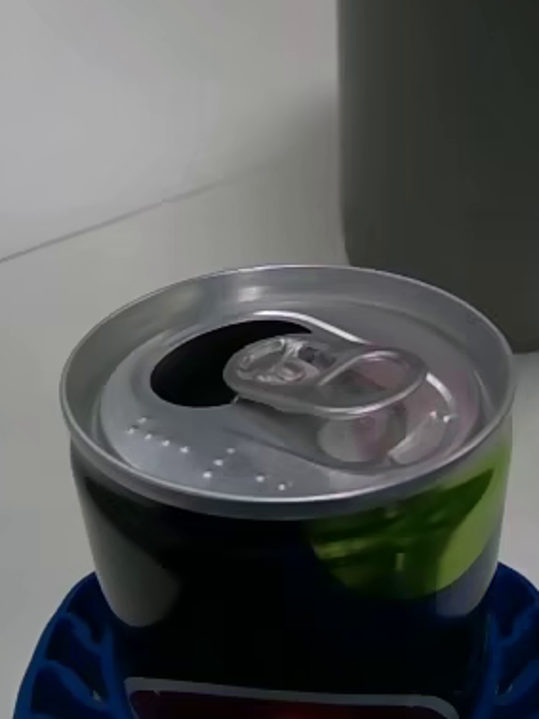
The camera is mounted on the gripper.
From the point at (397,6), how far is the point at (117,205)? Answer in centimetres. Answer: 22.0 centimetres
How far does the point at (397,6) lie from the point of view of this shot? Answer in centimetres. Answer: 23.5 centimetres
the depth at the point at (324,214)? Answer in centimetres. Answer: 41.2 centimetres
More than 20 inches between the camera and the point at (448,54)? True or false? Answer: false
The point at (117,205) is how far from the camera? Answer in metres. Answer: 0.414 metres
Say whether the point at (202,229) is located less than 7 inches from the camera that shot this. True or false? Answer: false
